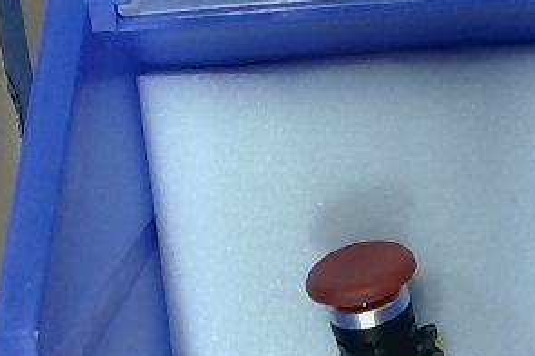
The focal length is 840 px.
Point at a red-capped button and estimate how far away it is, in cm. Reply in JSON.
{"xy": [363, 275], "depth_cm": 27.9}
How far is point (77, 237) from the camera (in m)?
0.228
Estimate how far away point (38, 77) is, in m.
0.234
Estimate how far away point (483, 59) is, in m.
0.294
